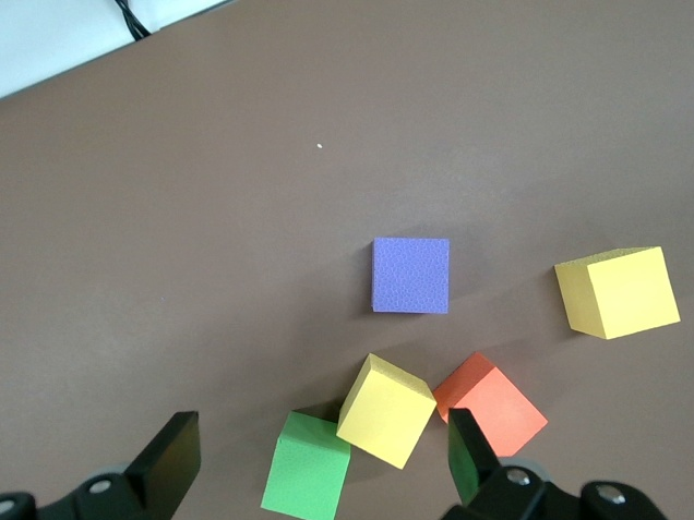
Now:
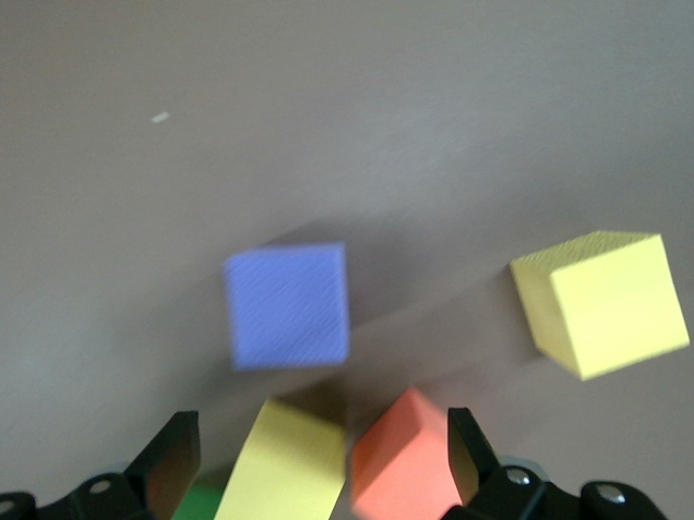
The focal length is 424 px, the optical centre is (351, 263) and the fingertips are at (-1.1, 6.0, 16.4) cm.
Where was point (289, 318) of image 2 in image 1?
[412, 281]
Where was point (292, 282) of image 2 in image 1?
[416, 257]
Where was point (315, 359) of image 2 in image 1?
[426, 311]
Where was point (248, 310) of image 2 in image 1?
[385, 273]
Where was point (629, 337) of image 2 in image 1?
[639, 313]
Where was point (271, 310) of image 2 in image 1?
[400, 274]
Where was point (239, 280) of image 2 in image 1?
[380, 254]
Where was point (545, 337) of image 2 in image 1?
[578, 316]
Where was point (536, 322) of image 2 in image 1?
[572, 306]
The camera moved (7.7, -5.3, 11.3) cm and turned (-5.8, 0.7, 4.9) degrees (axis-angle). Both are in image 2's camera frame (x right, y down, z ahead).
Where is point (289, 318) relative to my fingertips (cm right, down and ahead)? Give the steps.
Same point in image 1: (412, 281)
Lens distortion: small
Corrected for the turn = (412, 281) rotated by (5.8, -0.7, -4.9) degrees = (406, 233)
Parallax in x = 406 - 289 = 117 px
Pixels from centre = 406 - 351 = 55 px
Depth = (focal length * move right - pixels from centre * move ahead) / parallax = (424 * 7.7 - 55 * 11.3) / 117 = (3264.8 - 621.5) / 117 = 2643.3 / 117 = 22.6 cm
Right of the camera = (x - centre x) * depth / focal length = (289 - 351) * 22.6 / 424 = -3.3 cm
Down from the camera = (y - centre y) * depth / focal length = (318 - 263) * 22.6 / 424 = 2.9 cm
Offset = (right, down, depth) - fingertips = (-3.3, 2.9, 22.6) - (-1.1, 6.0, 16.4) = (-2.2, -3.1, 6.2) cm
Is that point where the fingertips would close? no
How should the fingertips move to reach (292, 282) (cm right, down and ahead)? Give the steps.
Same point in image 1: (416, 257)
Lens distortion: small
Corrected for the turn = (416, 257) rotated by (5.8, -0.7, -4.9) degrees = (409, 209)
Parallax in x = 409 - 292 = 117 px
Pixels from centre = 409 - 351 = 58 px
Depth = (focal length * move right - pixels from centre * move ahead) / parallax = (424 * 7.7 - 58 * 11.3) / 117 = (3264.8 - 655.4) / 117 = 2609.4 / 117 = 22.3 cm
Right of the camera = (x - centre x) * depth / focal length = (292 - 351) * 22.3 / 424 = -3.1 cm
Down from the camera = (y - centre y) * depth / focal length = (282 - 263) * 22.3 / 424 = 1.0 cm
Offset = (right, down, depth) - fingertips = (-3.1, 1.0, 22.3) - (-1.1, 6.0, 16.4) = (-2.0, -5.0, 5.9) cm
Is that point where the fingertips would close? no
